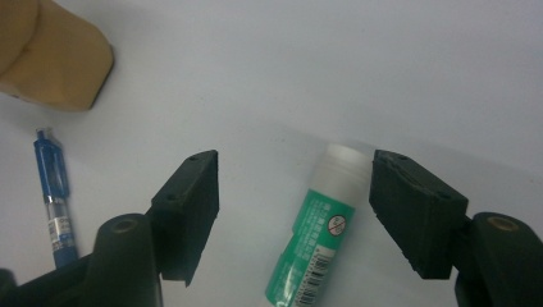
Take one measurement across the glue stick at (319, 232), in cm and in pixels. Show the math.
Real size ≈ 2.2 cm
Opposite edges: (294, 222), (339, 241)
Apparent size = sqrt((339 - 294)^2 + (241 - 222)^2) = 49 px
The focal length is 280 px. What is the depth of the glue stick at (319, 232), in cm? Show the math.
Distance from the camera = focal length * real size / apparent size = 280 * 2.2 / 49 = 12.6 cm
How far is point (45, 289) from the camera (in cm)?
5.6
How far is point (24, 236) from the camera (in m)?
0.209
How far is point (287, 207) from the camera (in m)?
0.156
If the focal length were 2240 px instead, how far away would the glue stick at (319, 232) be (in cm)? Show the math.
Distance from the camera = focal length * real size / apparent size = 2240 * 2.2 / 49 = 100.6 cm
